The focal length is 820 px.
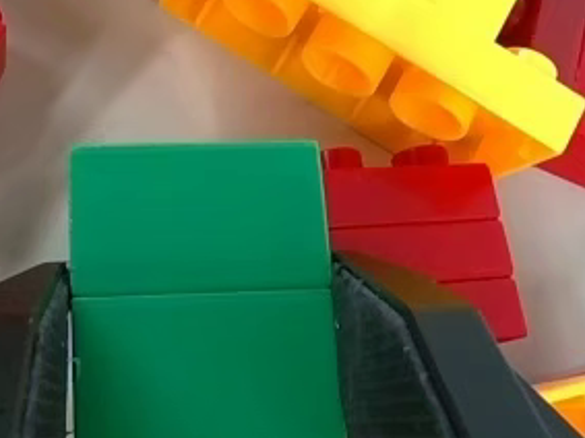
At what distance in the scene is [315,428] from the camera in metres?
0.095

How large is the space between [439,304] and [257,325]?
0.024 m

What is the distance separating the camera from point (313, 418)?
0.312 ft

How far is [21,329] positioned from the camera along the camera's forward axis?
2.89 inches

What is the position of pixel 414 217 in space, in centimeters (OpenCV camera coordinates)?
(1.7, 0.0, 12.2)

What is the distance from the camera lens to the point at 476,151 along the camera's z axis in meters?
0.128

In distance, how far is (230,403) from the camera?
9.3cm

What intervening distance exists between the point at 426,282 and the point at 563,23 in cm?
7.3

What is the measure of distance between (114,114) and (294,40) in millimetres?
30

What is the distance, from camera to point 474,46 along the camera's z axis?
119 mm

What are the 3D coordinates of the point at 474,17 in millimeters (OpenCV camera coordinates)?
(25, -29, 120)

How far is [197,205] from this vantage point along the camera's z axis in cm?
9.8

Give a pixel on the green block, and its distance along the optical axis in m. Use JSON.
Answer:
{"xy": [205, 302], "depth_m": 0.095}

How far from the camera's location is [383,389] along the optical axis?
8.1cm

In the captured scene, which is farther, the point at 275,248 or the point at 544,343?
the point at 544,343

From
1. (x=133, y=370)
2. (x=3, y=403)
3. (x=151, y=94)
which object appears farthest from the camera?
(x=151, y=94)

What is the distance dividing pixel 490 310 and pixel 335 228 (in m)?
0.025

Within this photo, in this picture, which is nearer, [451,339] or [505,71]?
[451,339]
